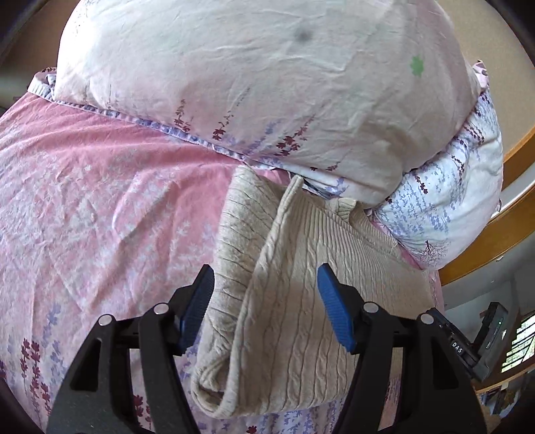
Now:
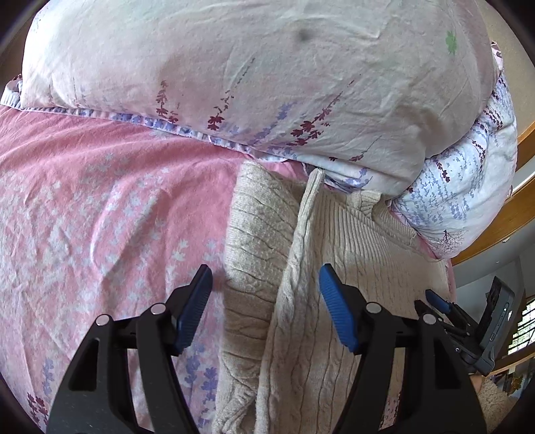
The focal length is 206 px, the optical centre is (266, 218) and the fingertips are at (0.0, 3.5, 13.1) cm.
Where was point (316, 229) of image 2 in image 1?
[292, 221]
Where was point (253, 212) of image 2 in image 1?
[241, 203]
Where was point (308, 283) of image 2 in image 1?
[281, 260]
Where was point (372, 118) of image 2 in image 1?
[342, 134]
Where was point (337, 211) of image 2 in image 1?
[314, 211]
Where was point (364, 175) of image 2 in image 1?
[341, 184]
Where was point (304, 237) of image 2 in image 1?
[280, 225]
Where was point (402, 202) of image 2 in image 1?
[382, 212]
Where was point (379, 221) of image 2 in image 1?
[358, 227]
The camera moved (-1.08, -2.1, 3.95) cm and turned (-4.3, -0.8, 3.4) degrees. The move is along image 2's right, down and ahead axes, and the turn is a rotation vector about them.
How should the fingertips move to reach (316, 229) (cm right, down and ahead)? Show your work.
In image 1: (292, 221)
Lens distortion: small
With the camera's turn undone = (292, 221) rotated by (4.3, 0.8, -3.4) degrees = (295, 204)
Shift in y = 204 - 229 = -25 px
Pixels from centre = 204 - 218 = -14 px
Depth = (focal length * move down - pixels from centre * move ahead) / shift = (206 * (-2.1) - (-14) * 3.95) / (-25) = (-432.6 - (-55.3)) / (-25) = -377.3 / (-25) = 15.1 cm
Right of the camera = (x - centre x) * depth / focal length = (316 - 266) * 15.1 / 206 = 3.7 cm
Down from the camera = (y - centre y) * depth / focal length = (229 - 218) * 15.1 / 206 = 0.8 cm
Offset = (right, down, depth) - fingertips = (3.7, 0.8, 15.1) - (0.0, 3.5, 13.1) = (3.7, -2.7, 2.0) cm
Would closing now pinch that exact spot? no
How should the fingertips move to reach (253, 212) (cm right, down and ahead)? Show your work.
In image 1: (241, 203)
Lens distortion: small
With the camera's turn undone = (241, 203) rotated by (4.3, 0.8, -3.4) degrees = (242, 189)
Shift in y = 189 - 212 = -23 px
Pixels from centre = 189 - 218 = -29 px
Depth = (focal length * move down - pixels from centre * move ahead) / shift = (206 * (-2.1) - (-29) * 3.95) / (-23) = (-432.6 - (-114.55)) / (-23) = -318.05 / (-23) = 13.8 cm
Right of the camera = (x - centre x) * depth / focal length = (253 - 266) * 13.8 / 206 = -0.9 cm
Down from the camera = (y - centre y) * depth / focal length = (212 - 218) * 13.8 / 206 = -0.4 cm
Offset = (right, down, depth) - fingertips = (-0.9, -0.4, 13.8) - (0.0, 3.5, 13.1) = (-0.9, -3.9, 0.7) cm
Would closing now pinch that exact spot? no
